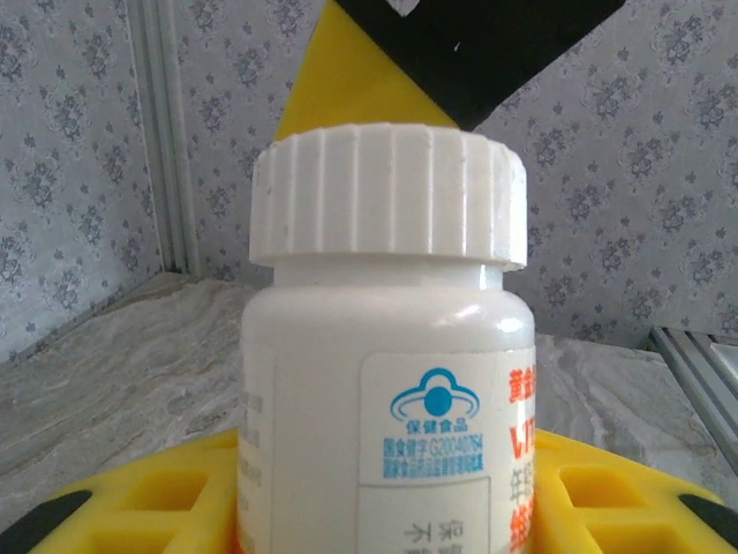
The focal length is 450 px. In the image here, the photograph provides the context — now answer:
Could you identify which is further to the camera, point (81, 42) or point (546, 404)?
point (81, 42)

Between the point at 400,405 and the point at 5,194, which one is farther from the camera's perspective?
the point at 5,194

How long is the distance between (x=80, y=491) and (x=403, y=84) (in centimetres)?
13.1

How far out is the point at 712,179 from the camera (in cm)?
54.9

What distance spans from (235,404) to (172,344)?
0.13m

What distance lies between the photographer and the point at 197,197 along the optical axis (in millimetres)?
701

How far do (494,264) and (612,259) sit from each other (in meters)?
0.64

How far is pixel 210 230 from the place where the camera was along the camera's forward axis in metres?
0.72

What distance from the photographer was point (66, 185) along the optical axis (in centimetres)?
52.5

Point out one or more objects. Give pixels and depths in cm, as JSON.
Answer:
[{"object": "white-capped bottle", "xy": [386, 380], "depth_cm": 4.9}]

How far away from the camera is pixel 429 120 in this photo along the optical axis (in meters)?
0.14

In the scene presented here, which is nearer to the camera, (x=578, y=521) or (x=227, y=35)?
(x=578, y=521)

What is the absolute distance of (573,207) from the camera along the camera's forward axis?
597 mm

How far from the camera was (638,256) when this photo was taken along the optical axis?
60.5cm

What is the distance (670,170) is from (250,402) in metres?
0.65

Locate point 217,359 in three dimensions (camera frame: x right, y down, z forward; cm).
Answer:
(-17.4, 9.1, 50.0)

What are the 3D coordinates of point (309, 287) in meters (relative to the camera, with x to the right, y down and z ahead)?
(-0.008, 0.001, 0.054)

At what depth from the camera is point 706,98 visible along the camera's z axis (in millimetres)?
519
